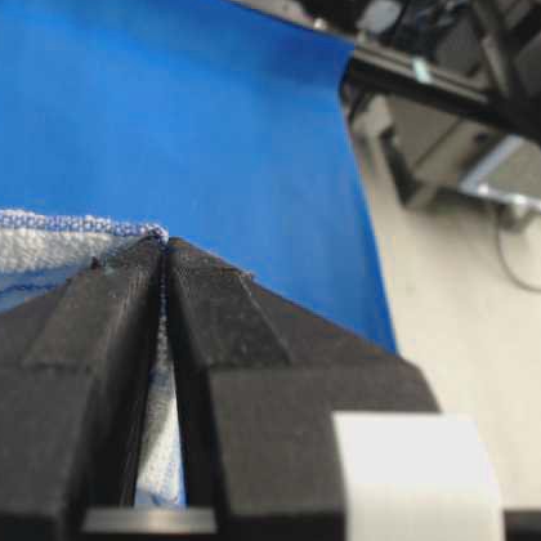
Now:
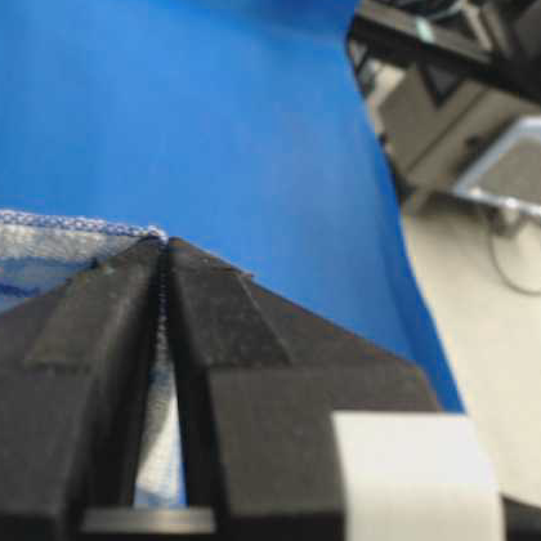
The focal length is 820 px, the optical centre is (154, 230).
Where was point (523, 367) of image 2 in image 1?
[527, 365]
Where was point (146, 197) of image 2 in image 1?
hidden
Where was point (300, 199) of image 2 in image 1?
[286, 266]
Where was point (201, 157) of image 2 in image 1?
[186, 227]
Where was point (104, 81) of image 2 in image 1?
[90, 149]
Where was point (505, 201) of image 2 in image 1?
[513, 197]
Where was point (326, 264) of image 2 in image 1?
hidden
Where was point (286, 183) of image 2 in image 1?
[272, 250]
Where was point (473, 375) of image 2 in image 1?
[476, 374]
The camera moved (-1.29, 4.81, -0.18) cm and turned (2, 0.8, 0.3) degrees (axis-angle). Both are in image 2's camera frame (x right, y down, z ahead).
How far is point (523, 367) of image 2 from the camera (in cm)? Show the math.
Match in image 1: (527, 365)
Lens distortion: small
Without the rotation = (527, 365) rotated by (-2, -0.8, -0.3) degrees = (516, 392)
Parallax in y = 392 - 367 = 25 px
Pixels from centre = 392 - 230 = 162 px
Depth = (focal length * move down - pixels from centre * move ahead) / parallax = (820 * 4.81 - 162 * (-0.18)) / 25 = (3944.2 - (-29.16)) / 25 = 3973.36 / 25 = 158.9 cm
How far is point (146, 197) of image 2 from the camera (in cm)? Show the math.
Match in image 1: hidden, so can't triangulate
Estimated depth: about 36.5 cm
